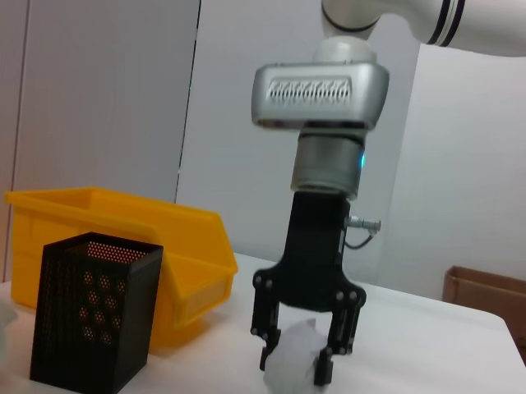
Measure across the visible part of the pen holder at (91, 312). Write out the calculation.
True size ≈ 9.6 cm
Opposite edges: (37, 305), (152, 322)
Size in pixels = √((152 − 37)² + (322 − 305)²) = 116 px
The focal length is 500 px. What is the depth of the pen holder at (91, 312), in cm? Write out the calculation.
Depth = focal length × true size ÷ size in pixels = 500 × 9.6 ÷ 116 = 41.4 cm
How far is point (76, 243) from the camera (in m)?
0.435
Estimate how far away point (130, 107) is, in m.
0.785
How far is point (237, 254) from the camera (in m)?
0.926
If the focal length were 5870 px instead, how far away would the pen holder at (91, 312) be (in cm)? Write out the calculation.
Depth = focal length × true size ÷ size in pixels = 5870 × 9.6 ÷ 116 = 485.8 cm
